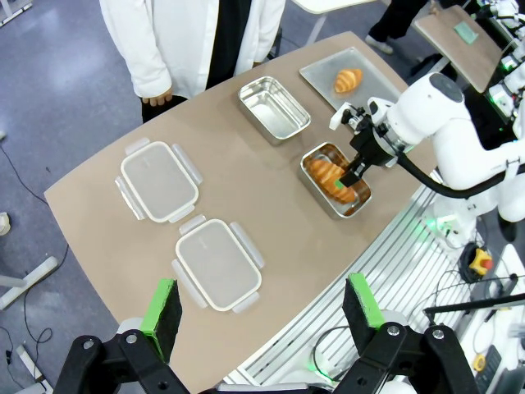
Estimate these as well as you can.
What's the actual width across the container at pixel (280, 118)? I'd say 0.185 metres.
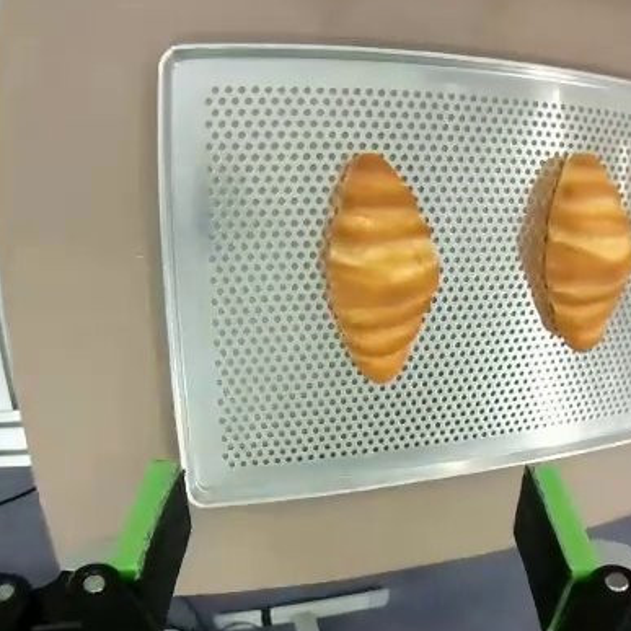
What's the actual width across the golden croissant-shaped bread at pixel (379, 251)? I'd say 0.069 metres.
